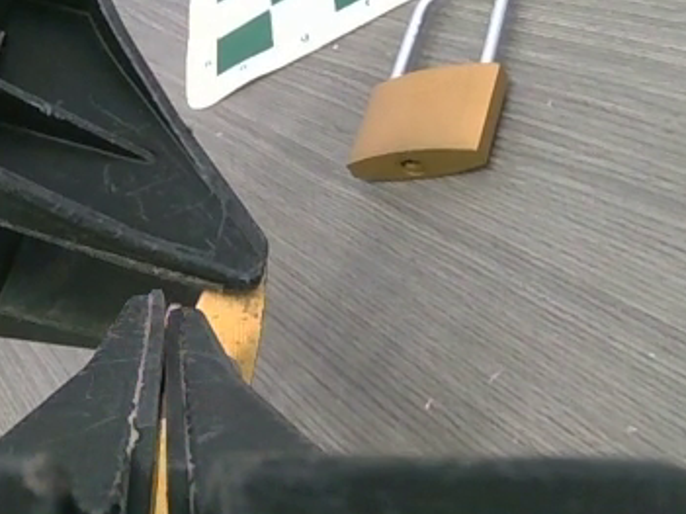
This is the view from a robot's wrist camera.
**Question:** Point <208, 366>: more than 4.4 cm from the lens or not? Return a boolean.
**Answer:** True

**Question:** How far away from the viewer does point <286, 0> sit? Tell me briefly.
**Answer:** Approximately 47.3 cm.

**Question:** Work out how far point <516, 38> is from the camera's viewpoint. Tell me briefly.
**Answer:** Somewhere near 36.8 cm.

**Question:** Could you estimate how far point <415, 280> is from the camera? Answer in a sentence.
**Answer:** Its depth is about 31.9 cm.

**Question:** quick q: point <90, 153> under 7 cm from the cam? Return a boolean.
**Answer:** False

